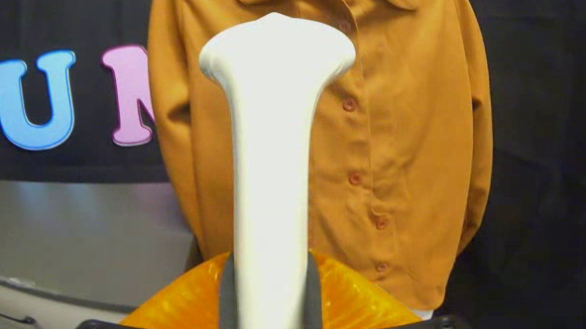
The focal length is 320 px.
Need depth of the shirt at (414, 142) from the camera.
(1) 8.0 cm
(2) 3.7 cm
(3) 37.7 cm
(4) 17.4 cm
(3) 37.7 cm
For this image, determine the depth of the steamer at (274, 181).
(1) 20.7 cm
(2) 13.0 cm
(2) 13.0 cm
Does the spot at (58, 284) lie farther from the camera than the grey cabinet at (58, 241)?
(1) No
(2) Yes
(1) No
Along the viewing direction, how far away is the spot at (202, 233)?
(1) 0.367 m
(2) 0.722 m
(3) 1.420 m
(1) 0.367 m
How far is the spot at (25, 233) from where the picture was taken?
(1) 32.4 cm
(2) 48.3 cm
(1) 32.4 cm
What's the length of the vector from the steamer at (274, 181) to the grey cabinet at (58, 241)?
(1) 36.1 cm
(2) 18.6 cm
(1) 36.1 cm
